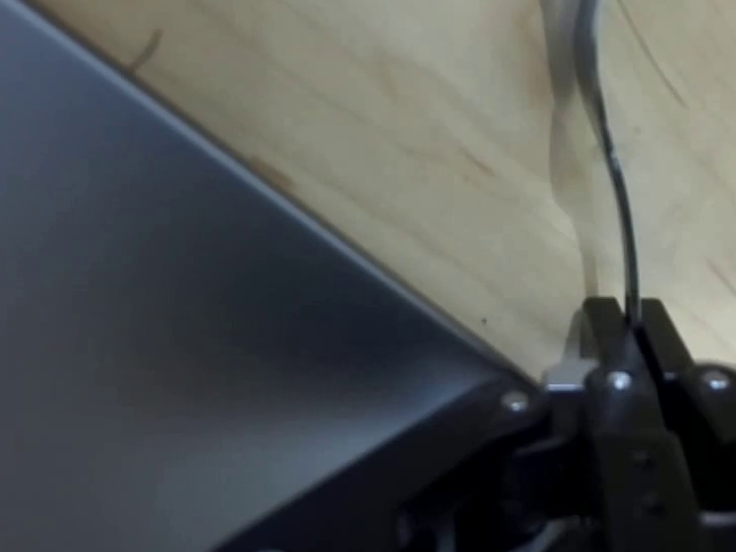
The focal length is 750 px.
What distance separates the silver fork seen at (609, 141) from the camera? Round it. About 15 centimetres.
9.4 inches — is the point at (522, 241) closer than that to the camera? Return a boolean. True
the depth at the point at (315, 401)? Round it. About 14 centimetres.
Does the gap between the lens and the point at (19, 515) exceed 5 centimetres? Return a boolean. True
